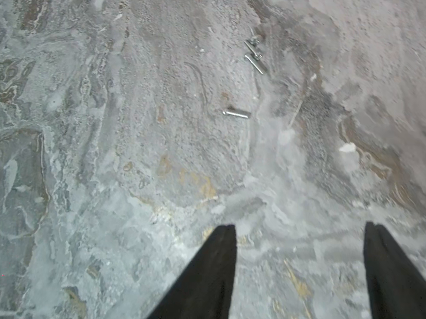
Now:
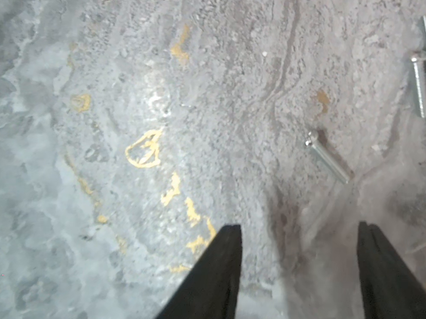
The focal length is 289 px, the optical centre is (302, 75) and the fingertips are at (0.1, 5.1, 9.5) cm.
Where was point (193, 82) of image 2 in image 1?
[171, 125]
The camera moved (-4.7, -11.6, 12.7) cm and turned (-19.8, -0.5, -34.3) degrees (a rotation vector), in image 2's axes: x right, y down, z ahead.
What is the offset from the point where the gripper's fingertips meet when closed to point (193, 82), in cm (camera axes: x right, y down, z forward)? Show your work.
Match in image 1: (171, 125)
Lens distortion: small
Without the rotation = (171, 125) rotated by (19.8, 0.5, 34.3) degrees = (192, -56)
Parallax in y = -56 − 82 = -138 px
Pixels from centre = -56 − 75 = -131 px
Depth = (focal length × move down − pixels from centre × move ahead) ÷ parallax = (289 × (-11.6) − (-131) × 12.7) ÷ (-138) = (-3352.4 − (-1663.7)) ÷ (-138) = -1688.7 ÷ (-138) = 12.2 cm
Right of the camera = (x − centre x) × depth ÷ focal length = (193 − 302) × 12.2 ÷ 289 = -4.6 cm
Down from the camera = (y − centre y) × depth ÷ focal length = (82 − 75) × 12.2 ÷ 289 = 0.3 cm
Offset = (right, down, depth) − fingertips = (-4.6, 0.3, 12.2) − (0.1, 5.1, 9.5) = (-4.7, -4.8, 2.7) cm
Between the fingers? no
